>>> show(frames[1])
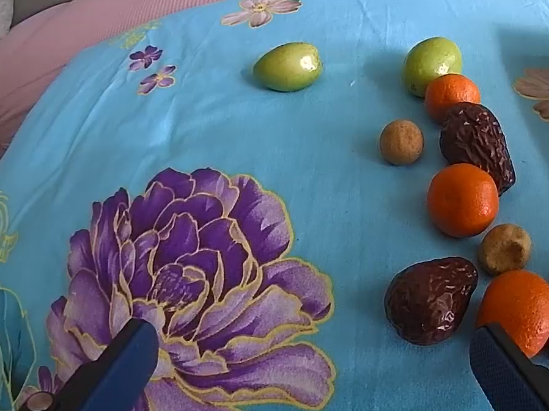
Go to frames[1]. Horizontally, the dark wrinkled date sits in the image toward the right.
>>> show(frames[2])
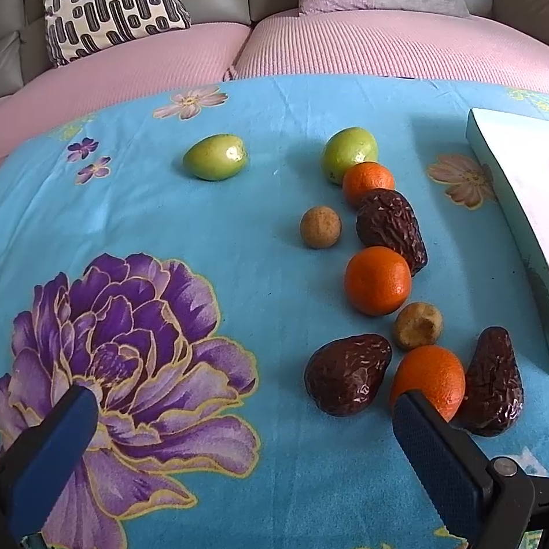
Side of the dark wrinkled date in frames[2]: right.
